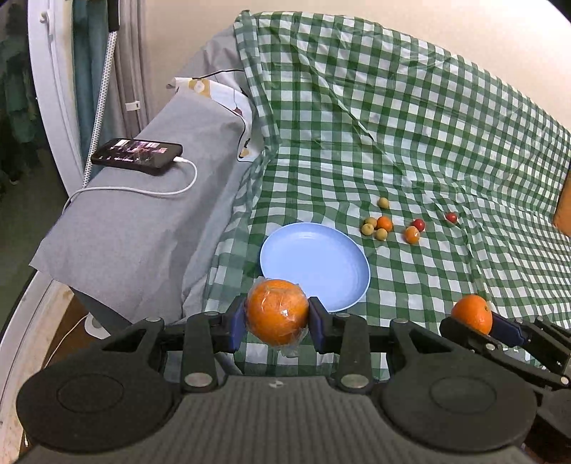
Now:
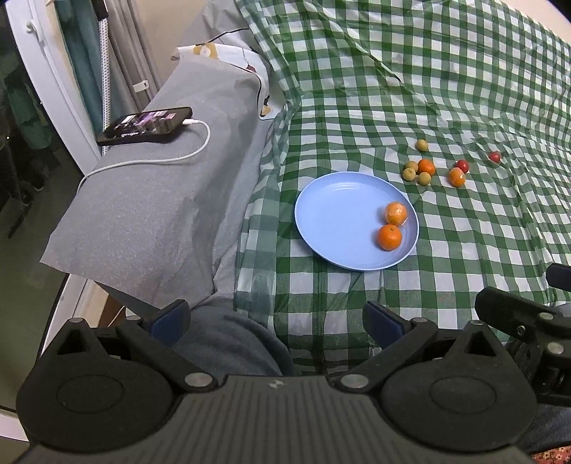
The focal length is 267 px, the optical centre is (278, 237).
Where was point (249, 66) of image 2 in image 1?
[237, 109]
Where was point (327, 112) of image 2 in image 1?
[300, 163]
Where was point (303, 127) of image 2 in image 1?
[277, 174]
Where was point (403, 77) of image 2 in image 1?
[376, 136]
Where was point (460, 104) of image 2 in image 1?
[426, 166]
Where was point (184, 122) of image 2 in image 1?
[174, 159]
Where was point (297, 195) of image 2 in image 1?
[264, 239]
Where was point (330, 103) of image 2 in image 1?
[305, 154]
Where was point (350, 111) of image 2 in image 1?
[322, 164]
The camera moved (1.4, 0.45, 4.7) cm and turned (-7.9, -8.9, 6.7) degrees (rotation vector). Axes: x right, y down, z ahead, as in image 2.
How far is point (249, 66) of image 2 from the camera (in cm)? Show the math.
Match in image 1: (237, 109)
Lens distortion: too large to triangulate
Depth by eye ≈ 54.4 cm
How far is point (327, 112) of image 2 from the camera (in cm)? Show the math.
Match in image 1: (300, 163)
Lens distortion: too large to triangulate
Depth by eye ≈ 61.1 cm
